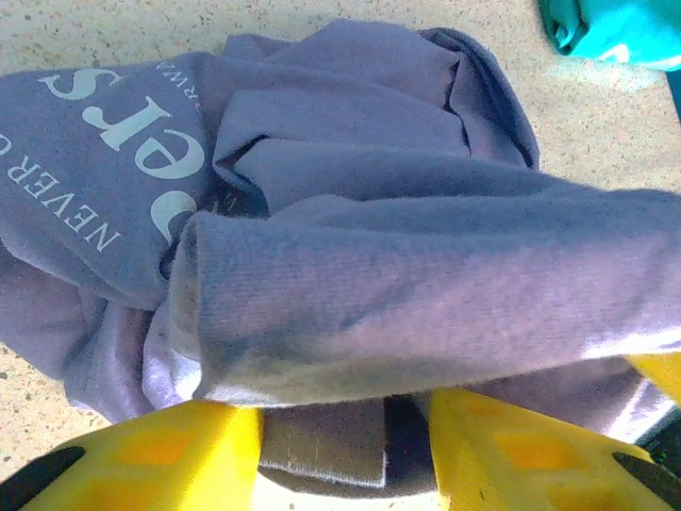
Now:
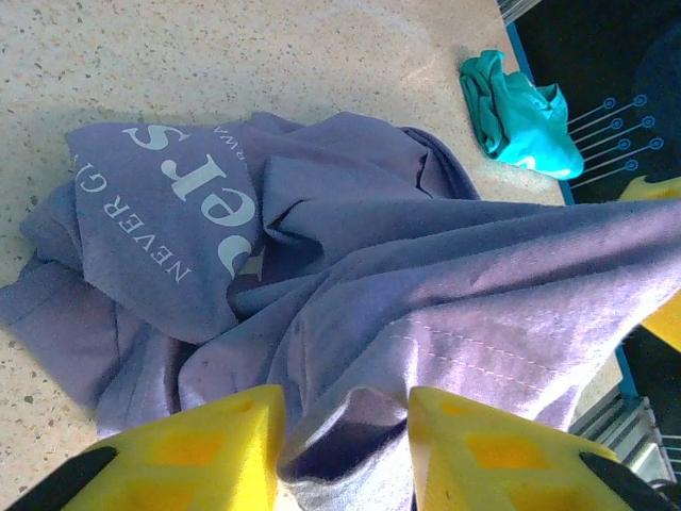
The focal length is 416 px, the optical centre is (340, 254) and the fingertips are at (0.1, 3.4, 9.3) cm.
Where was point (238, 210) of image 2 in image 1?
[183, 158]
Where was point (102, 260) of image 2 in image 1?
[14, 232]
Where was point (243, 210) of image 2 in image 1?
[188, 158]
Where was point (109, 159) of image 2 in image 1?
[15, 115]
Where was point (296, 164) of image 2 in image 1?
[269, 95]
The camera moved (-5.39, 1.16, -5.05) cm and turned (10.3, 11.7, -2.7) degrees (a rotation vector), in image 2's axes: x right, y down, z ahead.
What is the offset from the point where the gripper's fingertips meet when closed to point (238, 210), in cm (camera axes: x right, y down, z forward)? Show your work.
In image 1: (183, 158)
Lens distortion: small
With the camera's turn undone = (183, 158) rotated by (-10.3, -11.7, 2.7) degrees = (86, 219)
Disparity in x = 86 - 238 = -152 px
Pixels from centre = 86 - 340 = -254 px
Depth = (focal length · move right - pixels from centre · move ahead) / disparity = (416 · (-5.39) - (-254) · (-5.05)) / (-152) = (-2242.24 - 1282.7) / (-152) = -3524.94 / (-152) = 23.2 cm
Right of the camera = (x - centre x) · depth / focal length = (238 - 340) · 23.2 / 416 = -5.7 cm
Down from the camera = (y - centre y) · depth / focal length = (210 - 254) · 23.2 / 416 = -2.5 cm
From the fingertips = (right, down, depth) - fingertips = (-5.7, -2.5, 23.2) - (0.1, 3.4, 9.3) = (-5.8, -5.9, 13.9) cm
Between the fingers? no
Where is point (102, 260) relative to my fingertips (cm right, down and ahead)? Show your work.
In image 1: (14, 232)
Lens distortion: small
With the camera's turn undone = (14, 232) rotated by (-10.3, -11.7, 2.7) degrees = (-154, 290)
Disparity in x = -154 - 102 = -256 px
Pixels from centre = -154 - 340 = -494 px
Depth = (focal length · move right - pixels from centre · move ahead) / disparity = (416 · (-5.39) - (-494) · (-5.05)) / (-256) = (-2242.24 - 2494.7) / (-256) = -4736.94 / (-256) = 18.5 cm
Right of the camera = (x - centre x) · depth / focal length = (102 - 340) · 18.5 / 416 = -10.6 cm
Down from the camera = (y - centre y) · depth / focal length = (260 - 254) · 18.5 / 416 = 0.3 cm
From the fingertips = (right, down, depth) - fingertips = (-10.6, 0.3, 18.5) - (0.1, 3.4, 9.3) = (-10.7, -3.1, 9.2) cm
Between the fingers? no
